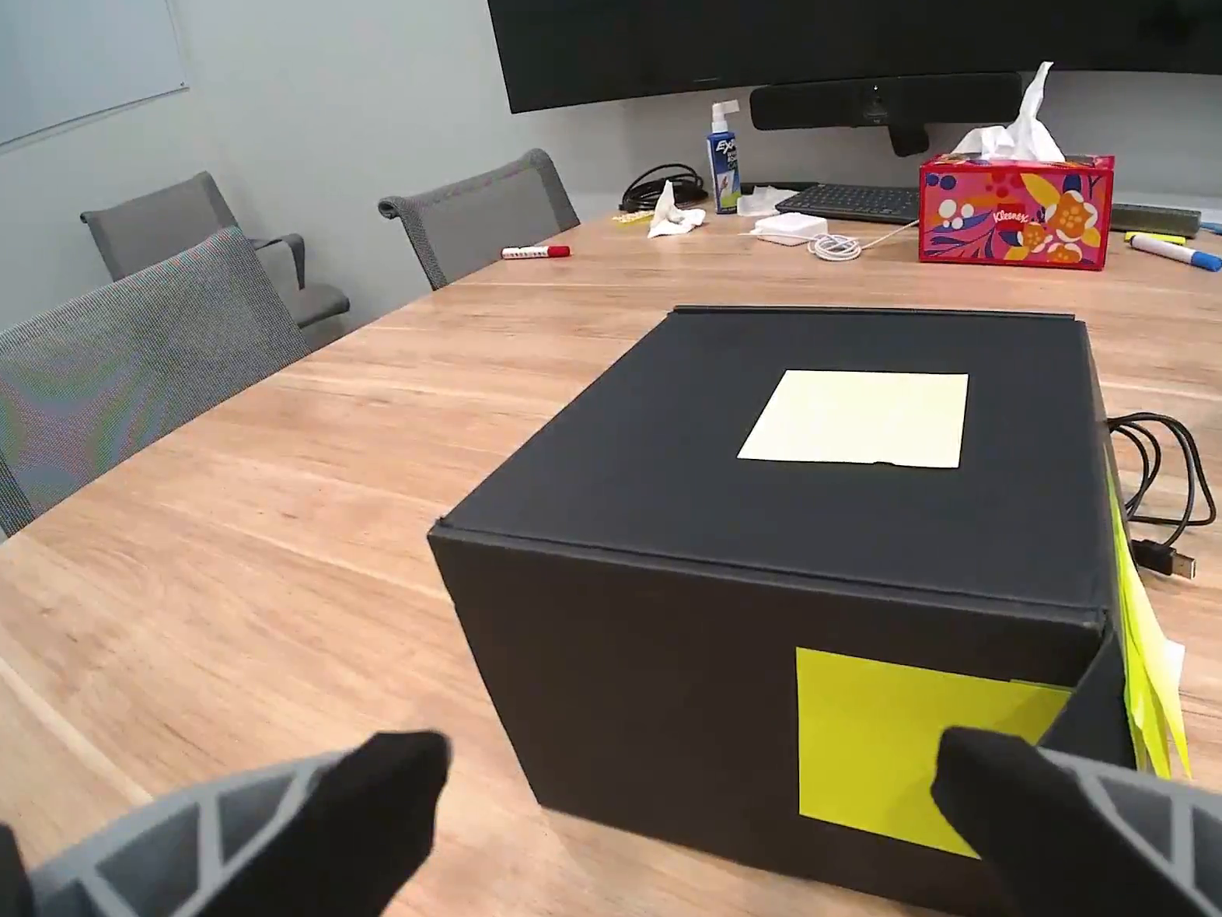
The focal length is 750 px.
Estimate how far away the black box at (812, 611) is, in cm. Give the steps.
Real span ≈ 20.7 cm
Opposite edges: (455, 605), (1118, 617)
Span in pixels = √((1118 - 455)² + (617 - 605)²) = 663 px
Distance from the camera = focal length · real span / span in pixels = 750 · 20.7 / 663 = 23.4 cm
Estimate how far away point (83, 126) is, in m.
1.878
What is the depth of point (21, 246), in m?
1.815
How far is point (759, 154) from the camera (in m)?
1.479
